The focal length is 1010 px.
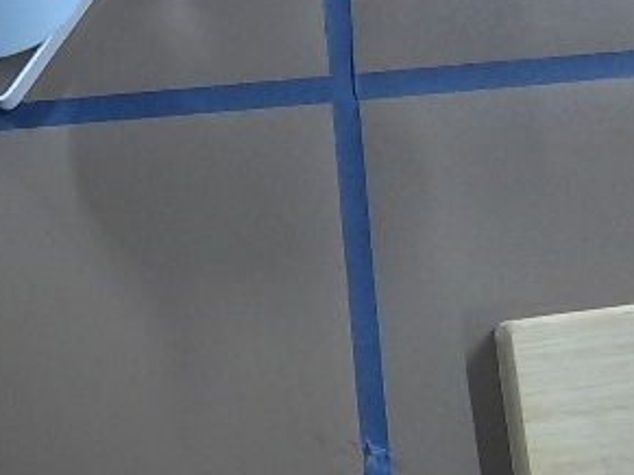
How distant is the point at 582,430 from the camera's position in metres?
0.355

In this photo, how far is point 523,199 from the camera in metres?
0.378

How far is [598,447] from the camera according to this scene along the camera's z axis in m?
0.355

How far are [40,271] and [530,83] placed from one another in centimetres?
19.0

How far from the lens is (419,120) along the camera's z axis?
1.240 feet

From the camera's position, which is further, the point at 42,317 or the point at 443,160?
the point at 443,160

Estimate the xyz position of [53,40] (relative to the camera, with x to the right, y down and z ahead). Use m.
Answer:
(-0.095, -0.071, 0.365)

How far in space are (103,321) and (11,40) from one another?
12.0cm

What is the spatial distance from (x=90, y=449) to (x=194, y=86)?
13.7 centimetres

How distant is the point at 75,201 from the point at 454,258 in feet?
0.452

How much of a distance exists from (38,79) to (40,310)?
0.084 m

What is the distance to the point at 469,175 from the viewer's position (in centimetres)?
37.7

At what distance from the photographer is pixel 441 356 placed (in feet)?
1.204

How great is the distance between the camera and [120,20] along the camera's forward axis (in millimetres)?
372

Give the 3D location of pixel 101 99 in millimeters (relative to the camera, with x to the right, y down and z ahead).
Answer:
(-78, -50, 368)

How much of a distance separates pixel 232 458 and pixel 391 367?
65mm

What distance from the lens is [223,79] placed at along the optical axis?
373mm

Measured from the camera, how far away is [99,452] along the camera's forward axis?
1.146 ft

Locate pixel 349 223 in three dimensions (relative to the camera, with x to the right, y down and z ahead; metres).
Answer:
(0.011, -0.005, 0.371)

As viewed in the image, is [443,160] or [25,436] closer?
[25,436]

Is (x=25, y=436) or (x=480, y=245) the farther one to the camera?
(x=480, y=245)
